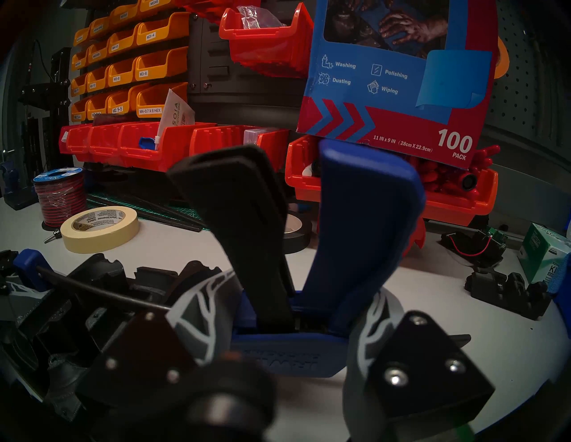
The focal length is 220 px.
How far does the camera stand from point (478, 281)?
0.750 ft

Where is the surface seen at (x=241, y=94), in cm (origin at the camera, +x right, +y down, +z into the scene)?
(-8.3, -25.5, 42.3)

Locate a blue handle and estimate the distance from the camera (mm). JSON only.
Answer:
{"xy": [364, 232], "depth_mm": 69}

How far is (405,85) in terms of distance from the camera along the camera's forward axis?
176 millimetres

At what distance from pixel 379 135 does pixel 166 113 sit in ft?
1.058

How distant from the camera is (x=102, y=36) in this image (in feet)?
1.299

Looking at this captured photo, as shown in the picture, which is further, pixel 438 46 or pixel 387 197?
pixel 438 46

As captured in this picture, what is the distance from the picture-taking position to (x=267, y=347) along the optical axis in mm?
100

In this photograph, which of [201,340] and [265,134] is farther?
[265,134]

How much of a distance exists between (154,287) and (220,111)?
42.1 cm

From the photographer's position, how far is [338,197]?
0.209ft

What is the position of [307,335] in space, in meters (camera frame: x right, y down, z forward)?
(0.012, 0.052, 0.094)

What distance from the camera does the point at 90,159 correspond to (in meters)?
0.379

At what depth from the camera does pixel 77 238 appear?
24.3 cm

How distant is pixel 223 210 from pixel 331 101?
18.9 cm

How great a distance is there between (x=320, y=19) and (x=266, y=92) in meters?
0.252

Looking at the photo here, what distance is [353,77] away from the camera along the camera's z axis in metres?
0.186

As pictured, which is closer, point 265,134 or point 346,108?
point 346,108
